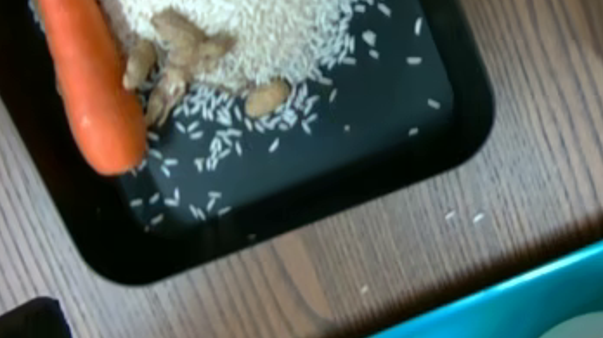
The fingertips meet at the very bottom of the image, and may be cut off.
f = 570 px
### how far ahead of the gripper tips is the carrot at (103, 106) along its axis
I need it in centimetres.
14.9

### Gripper needs to go left or right to reach the carrot?
left

### would 30 centimeters of forward travel leave the gripper short of the black tray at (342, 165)
Return a boolean.
false

